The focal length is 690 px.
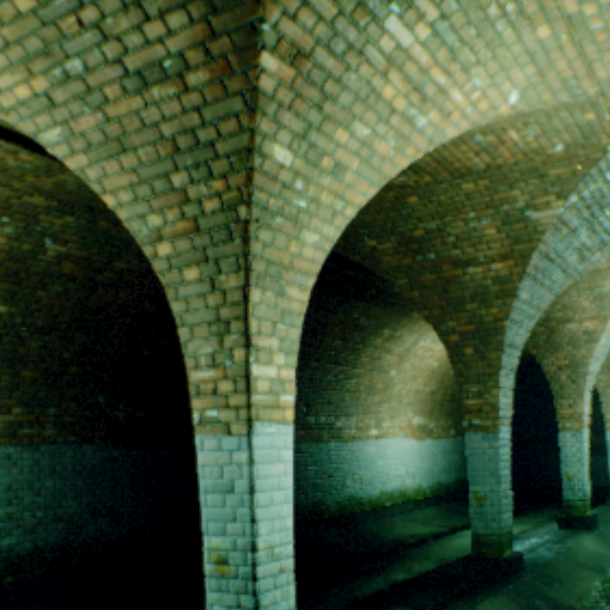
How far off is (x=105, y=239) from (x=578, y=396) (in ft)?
29.0

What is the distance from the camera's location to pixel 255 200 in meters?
4.31

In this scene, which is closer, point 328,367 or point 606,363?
point 328,367

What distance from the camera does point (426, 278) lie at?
8634 mm

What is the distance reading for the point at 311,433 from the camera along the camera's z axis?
45.6ft

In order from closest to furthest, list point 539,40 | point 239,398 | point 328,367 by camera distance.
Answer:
point 239,398, point 539,40, point 328,367

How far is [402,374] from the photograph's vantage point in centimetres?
1687

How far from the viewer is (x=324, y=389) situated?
562 inches

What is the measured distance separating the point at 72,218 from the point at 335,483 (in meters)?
8.60

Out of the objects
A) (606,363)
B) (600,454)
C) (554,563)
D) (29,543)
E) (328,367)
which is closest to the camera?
(29,543)

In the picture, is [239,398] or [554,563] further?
[554,563]

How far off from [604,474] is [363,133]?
2010cm

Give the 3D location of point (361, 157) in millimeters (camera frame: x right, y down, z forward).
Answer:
(394, -928, 4893)

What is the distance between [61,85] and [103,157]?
1.43 ft

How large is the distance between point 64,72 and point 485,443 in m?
6.29

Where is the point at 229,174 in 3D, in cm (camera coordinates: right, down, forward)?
(-42, -71, 429)

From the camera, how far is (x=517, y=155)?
681 centimetres

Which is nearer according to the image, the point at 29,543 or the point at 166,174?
the point at 166,174

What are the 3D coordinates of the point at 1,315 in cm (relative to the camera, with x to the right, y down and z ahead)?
(-346, 21, 829)

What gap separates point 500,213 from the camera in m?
7.68

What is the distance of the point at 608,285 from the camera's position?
453 inches

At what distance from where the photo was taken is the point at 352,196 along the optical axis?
5033 mm

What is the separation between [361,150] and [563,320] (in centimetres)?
874
